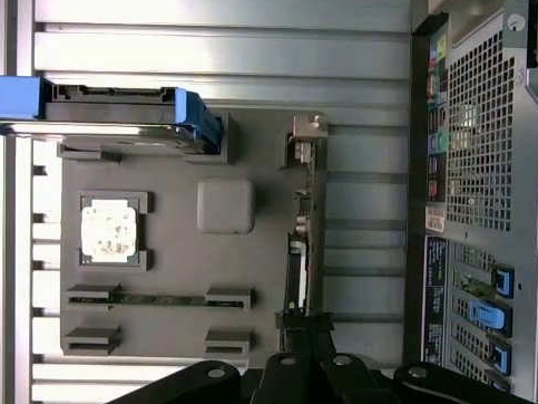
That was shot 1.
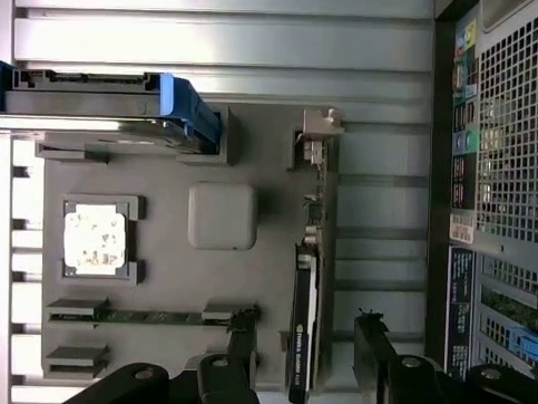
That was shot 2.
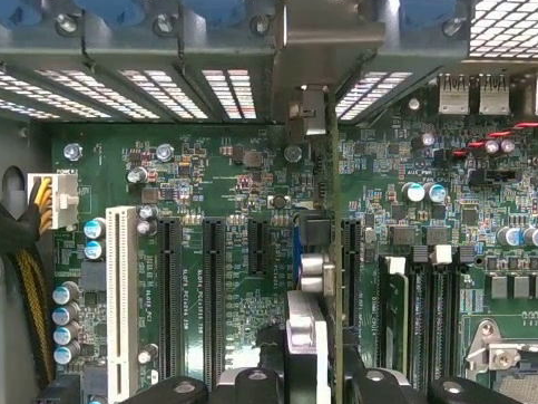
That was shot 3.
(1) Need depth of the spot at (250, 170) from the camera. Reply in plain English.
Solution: Somewhere near 20.3 centimeters.
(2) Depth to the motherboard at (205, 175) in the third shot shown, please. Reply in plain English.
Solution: It's roughly 20.3 centimeters from the lens.
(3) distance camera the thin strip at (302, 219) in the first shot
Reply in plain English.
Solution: 29.7 centimeters or so.
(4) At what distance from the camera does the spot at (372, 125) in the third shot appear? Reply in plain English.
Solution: The camera is 20.1 centimeters from the spot at (372, 125) in the third shot.
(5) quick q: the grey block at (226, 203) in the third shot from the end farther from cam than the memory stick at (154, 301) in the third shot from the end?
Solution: No.
